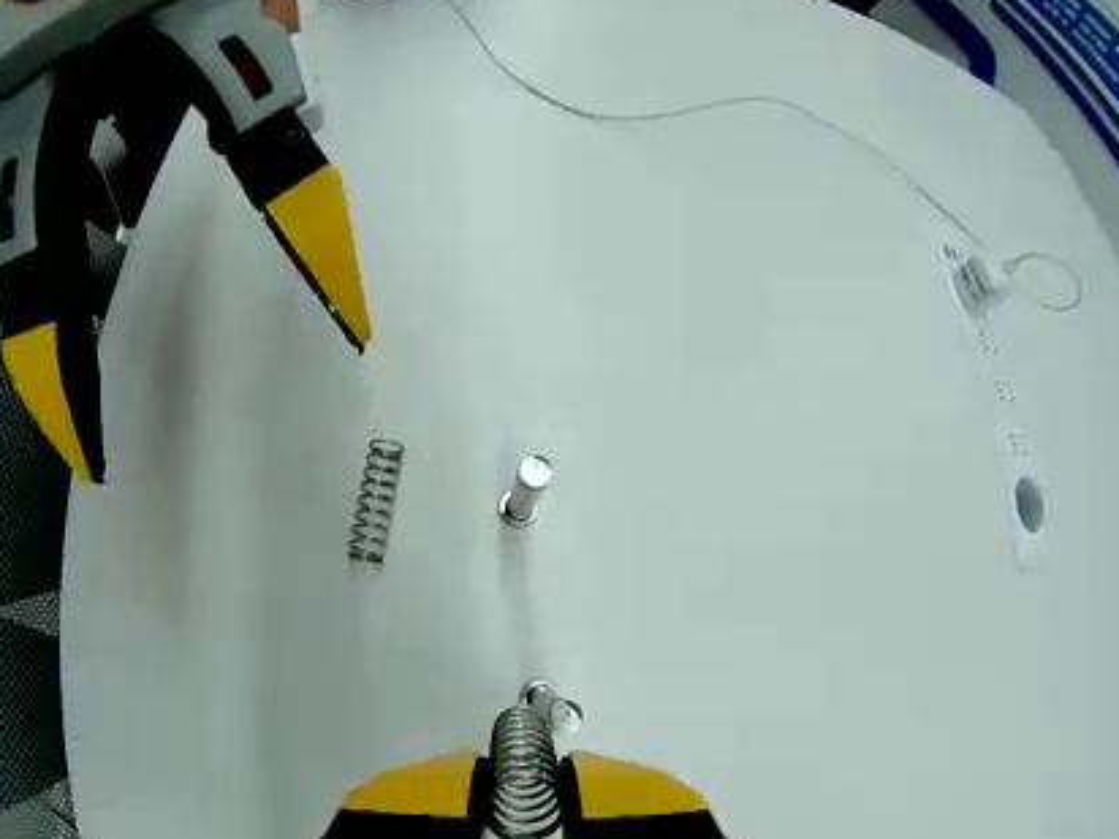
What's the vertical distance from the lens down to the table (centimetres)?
About 24.2 cm.
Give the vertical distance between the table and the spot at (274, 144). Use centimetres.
About 14.1 cm.
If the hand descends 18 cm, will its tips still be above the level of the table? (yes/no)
No.
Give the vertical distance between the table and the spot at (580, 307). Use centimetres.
About 0.0 cm.
